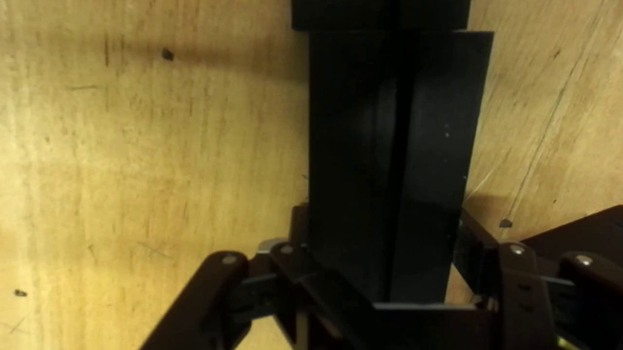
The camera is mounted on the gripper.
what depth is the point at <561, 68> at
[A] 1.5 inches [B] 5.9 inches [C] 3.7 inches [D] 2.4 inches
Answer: [B] 5.9 inches
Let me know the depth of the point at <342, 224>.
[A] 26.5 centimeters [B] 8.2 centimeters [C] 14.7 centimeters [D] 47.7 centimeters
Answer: [C] 14.7 centimeters
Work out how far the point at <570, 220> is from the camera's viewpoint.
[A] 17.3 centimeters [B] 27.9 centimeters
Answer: [A] 17.3 centimeters
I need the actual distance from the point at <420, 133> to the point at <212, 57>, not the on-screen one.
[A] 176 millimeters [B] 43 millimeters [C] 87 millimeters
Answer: [C] 87 millimeters
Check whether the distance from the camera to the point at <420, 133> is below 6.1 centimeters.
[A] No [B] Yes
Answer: [A] No
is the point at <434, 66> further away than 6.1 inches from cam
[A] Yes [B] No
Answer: [B] No
